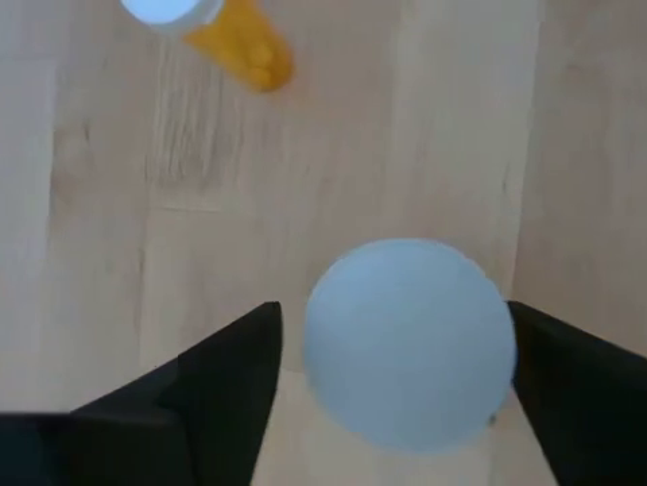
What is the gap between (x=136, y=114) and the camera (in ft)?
0.581

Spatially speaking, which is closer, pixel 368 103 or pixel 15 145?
pixel 368 103

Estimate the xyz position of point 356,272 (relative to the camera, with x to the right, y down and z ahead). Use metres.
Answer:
(0.007, 0.006, 0.090)

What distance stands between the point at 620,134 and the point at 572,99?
0.062ft

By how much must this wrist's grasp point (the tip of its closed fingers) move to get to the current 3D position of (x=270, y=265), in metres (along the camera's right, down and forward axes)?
(-0.037, -0.012, 0.056)

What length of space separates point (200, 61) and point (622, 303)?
17.2cm

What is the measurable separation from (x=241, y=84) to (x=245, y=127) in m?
0.015

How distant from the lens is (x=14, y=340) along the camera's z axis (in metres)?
0.194

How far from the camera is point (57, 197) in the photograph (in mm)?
187

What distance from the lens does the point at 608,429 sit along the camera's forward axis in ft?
0.213

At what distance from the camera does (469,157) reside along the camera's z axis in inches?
5.72

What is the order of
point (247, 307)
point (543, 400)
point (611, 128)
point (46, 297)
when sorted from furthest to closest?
point (46, 297), point (247, 307), point (611, 128), point (543, 400)

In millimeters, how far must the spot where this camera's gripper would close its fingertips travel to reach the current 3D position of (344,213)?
58

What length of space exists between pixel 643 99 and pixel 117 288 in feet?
0.660

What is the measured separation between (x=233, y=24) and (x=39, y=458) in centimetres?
11.4

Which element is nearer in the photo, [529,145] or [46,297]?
[529,145]

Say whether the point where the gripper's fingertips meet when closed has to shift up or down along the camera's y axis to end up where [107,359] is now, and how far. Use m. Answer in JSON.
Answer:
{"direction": "down", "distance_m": 0.027}

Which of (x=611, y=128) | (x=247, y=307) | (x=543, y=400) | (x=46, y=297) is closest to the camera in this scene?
(x=543, y=400)

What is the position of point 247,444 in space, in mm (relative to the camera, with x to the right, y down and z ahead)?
(-14, 38, 83)

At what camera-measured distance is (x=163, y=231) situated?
0.575 ft

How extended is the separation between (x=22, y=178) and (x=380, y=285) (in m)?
0.176

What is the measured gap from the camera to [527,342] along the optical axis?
88 millimetres

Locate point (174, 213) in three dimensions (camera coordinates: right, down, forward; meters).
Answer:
(-0.058, -0.011, 0.174)

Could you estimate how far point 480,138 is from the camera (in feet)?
0.473

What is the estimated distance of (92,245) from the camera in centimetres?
18.4

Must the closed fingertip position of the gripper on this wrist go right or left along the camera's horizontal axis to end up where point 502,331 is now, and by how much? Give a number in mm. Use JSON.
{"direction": "right", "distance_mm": 17}

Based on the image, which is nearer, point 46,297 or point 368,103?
point 368,103
